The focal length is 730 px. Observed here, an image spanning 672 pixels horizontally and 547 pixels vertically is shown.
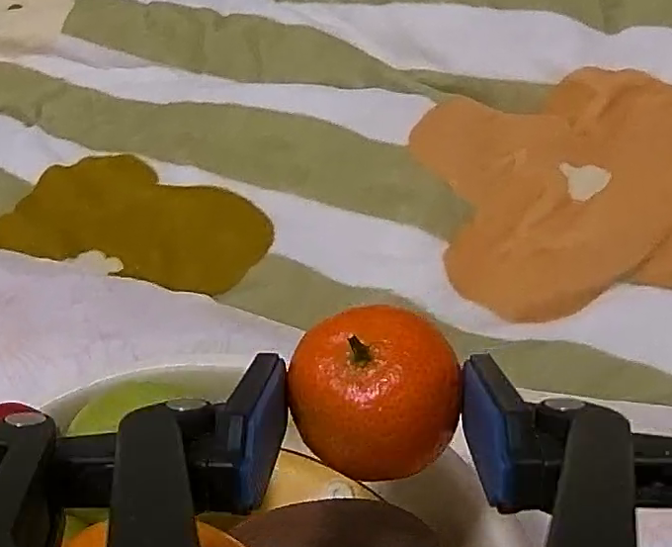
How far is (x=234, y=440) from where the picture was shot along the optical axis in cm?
10.9

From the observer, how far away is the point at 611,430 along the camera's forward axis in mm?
94

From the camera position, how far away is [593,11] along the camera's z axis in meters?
0.607

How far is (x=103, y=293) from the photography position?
0.327 metres

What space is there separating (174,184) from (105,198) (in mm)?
63

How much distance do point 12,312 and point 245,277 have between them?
0.231 m

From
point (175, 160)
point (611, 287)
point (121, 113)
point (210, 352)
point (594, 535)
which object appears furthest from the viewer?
point (121, 113)

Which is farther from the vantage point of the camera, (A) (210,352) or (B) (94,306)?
(B) (94,306)

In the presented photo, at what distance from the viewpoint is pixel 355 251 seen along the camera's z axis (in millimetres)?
524

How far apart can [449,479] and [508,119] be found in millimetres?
439

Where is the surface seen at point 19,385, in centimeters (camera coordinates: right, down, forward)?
(-12.7, 4.7, 27.5)

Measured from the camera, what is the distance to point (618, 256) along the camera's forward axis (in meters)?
0.488

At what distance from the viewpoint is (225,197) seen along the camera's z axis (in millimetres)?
573

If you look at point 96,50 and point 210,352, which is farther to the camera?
point 96,50

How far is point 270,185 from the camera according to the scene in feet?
1.884

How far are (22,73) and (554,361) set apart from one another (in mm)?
626

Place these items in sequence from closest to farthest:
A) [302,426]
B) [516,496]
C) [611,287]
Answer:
[516,496]
[302,426]
[611,287]

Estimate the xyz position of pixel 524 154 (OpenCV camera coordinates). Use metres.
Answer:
(0.145, -0.091, 0.553)

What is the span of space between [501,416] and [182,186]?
1.682 feet

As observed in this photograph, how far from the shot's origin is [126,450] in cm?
9.2

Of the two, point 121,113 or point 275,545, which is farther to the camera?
point 121,113

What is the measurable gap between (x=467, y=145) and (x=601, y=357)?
0.202 m

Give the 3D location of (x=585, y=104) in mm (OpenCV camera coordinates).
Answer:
(206, -137, 573)
